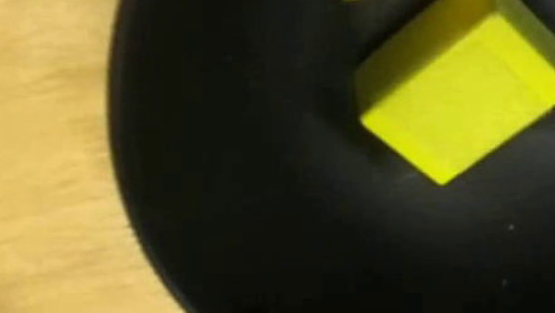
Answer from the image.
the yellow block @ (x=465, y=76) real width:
4 cm
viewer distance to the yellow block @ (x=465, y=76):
18 cm
